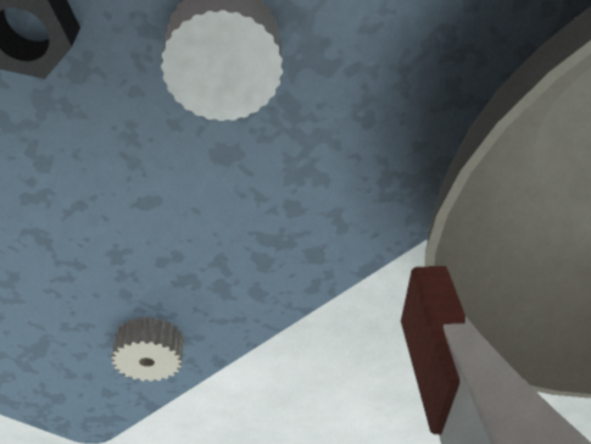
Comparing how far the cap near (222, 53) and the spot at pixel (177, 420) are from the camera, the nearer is the cap near (222, 53).
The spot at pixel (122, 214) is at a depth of 233 mm.
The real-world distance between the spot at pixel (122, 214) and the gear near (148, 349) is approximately 74 mm.
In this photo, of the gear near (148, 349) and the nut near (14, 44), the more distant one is the gear.
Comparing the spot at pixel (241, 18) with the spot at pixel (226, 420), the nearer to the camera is the spot at pixel (241, 18).
